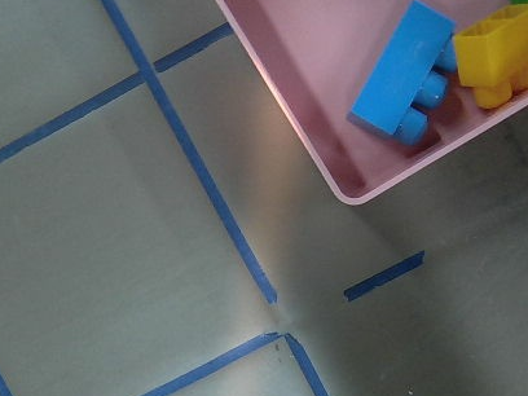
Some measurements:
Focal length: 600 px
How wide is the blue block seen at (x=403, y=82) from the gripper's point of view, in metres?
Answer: It measures about 0.058 m.
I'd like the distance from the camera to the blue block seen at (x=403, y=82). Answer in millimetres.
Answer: Approximately 457 mm.
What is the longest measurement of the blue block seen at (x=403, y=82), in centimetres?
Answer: That's around 9.8 cm.
